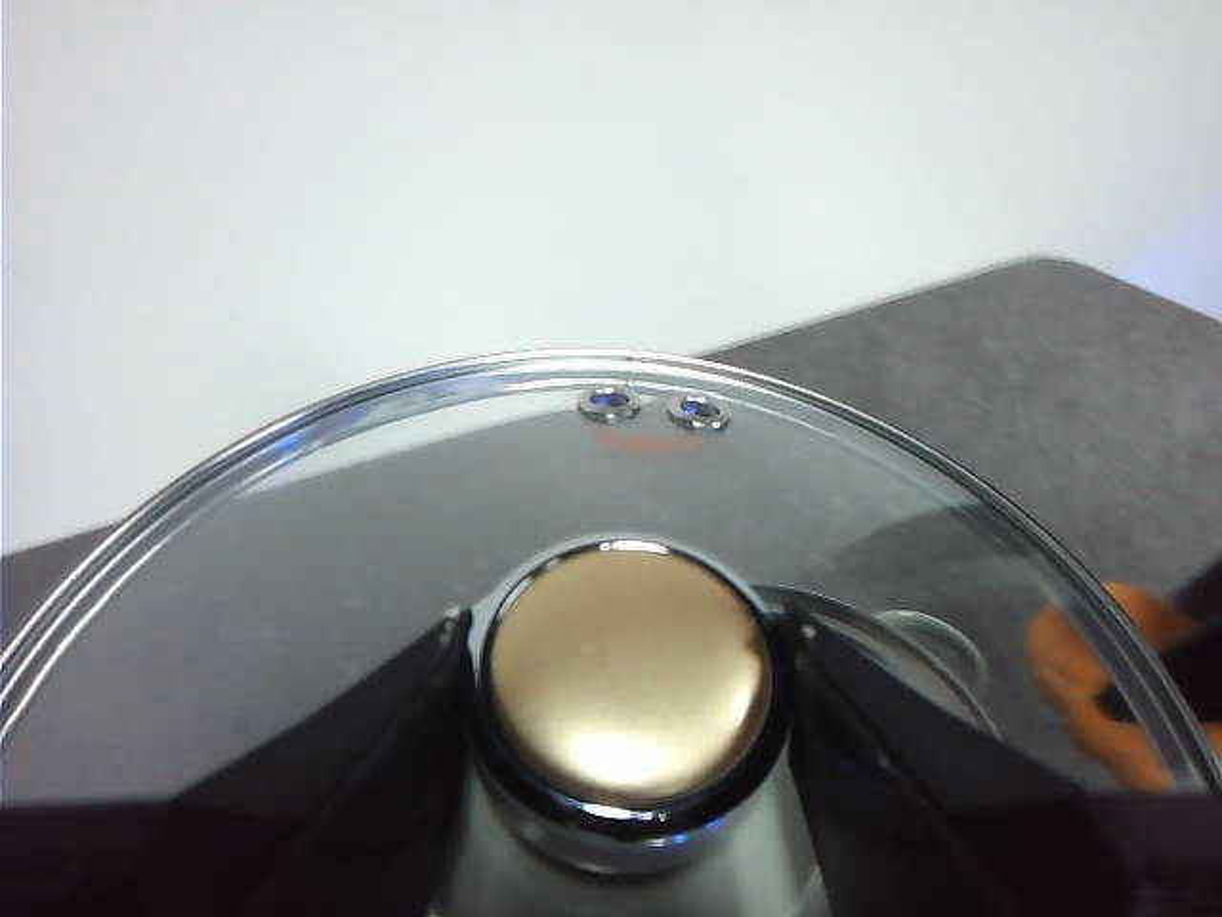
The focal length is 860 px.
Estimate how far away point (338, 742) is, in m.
0.090
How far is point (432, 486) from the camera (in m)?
0.776
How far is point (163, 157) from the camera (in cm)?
62.2
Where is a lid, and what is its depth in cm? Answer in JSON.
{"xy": [405, 501], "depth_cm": 75.9}
